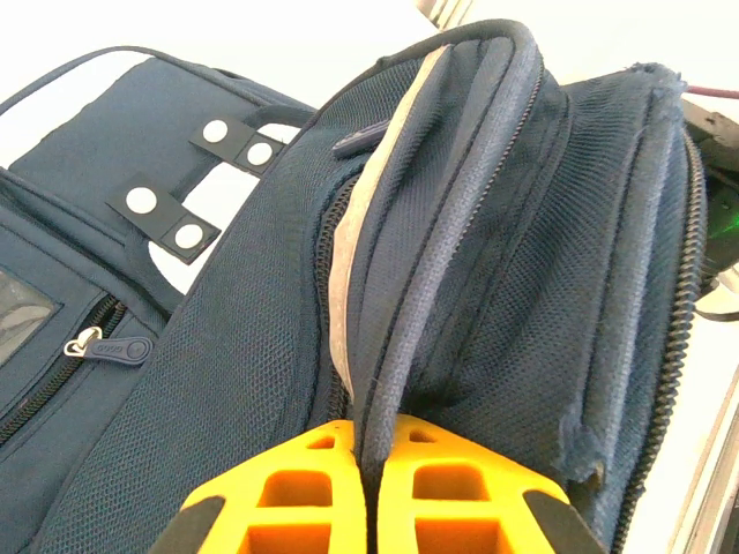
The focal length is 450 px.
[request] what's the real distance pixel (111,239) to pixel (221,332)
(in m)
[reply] 0.161
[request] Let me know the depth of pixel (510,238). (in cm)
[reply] 8.8
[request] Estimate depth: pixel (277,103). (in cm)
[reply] 34.0
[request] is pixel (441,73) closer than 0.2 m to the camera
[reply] yes
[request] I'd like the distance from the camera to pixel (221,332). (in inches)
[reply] 4.9
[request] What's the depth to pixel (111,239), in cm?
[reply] 24.7
